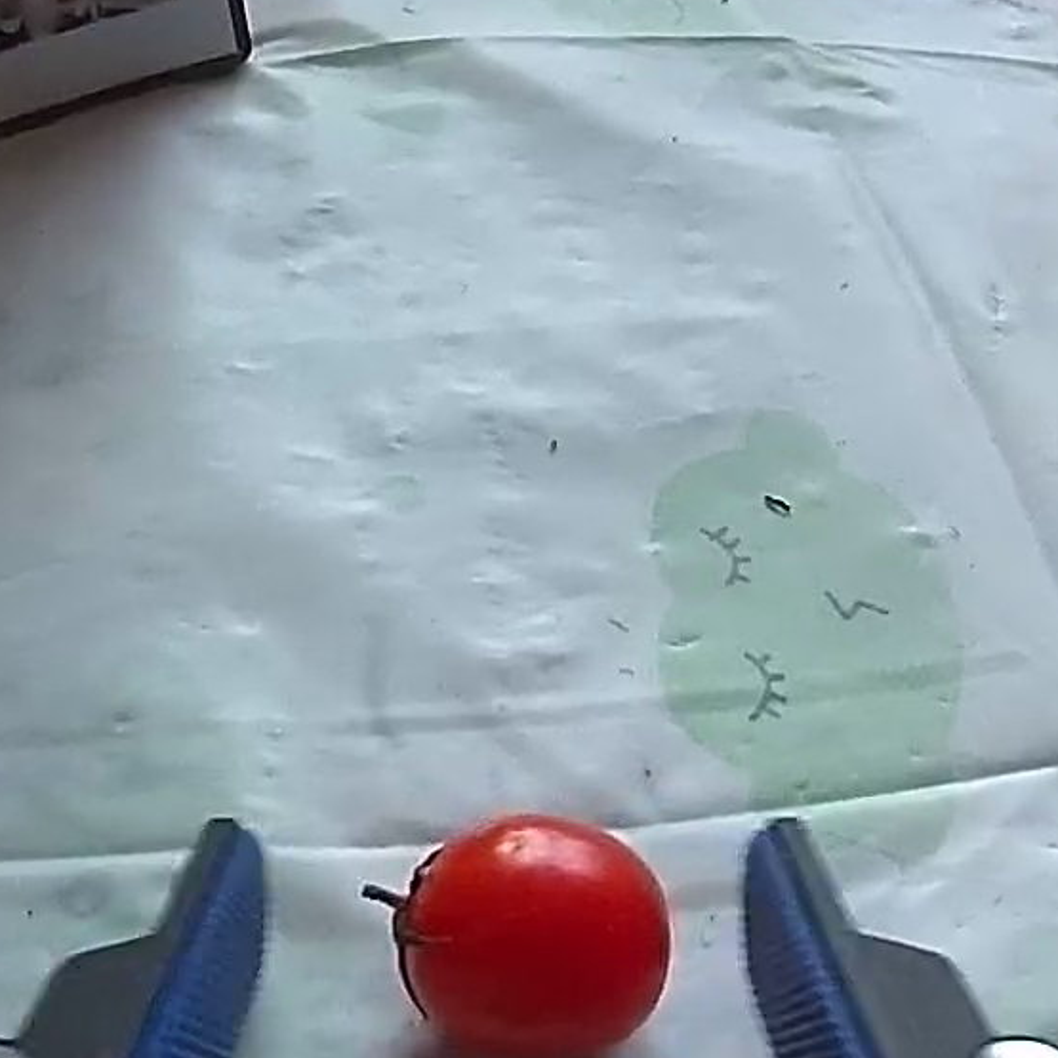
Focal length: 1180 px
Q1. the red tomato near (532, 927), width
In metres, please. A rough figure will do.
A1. Roughly 0.03 m

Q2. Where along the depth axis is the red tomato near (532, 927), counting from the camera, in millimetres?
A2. Roughly 111 mm

